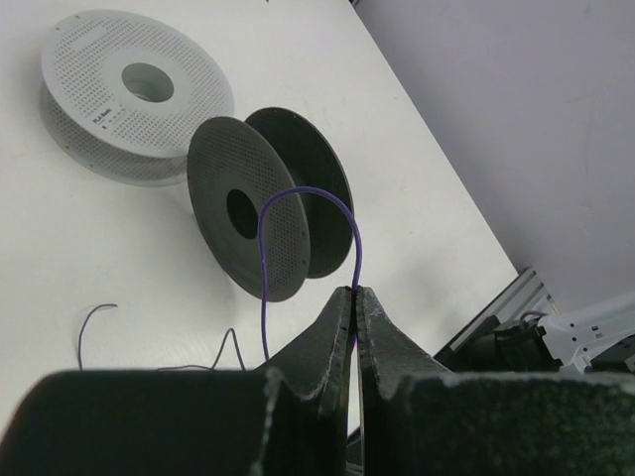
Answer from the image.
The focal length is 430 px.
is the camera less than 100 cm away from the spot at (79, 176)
Yes
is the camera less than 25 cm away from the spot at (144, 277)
No
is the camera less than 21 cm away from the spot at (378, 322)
Yes
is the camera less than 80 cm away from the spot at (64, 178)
Yes
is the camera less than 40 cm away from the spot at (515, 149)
No
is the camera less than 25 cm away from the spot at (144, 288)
No
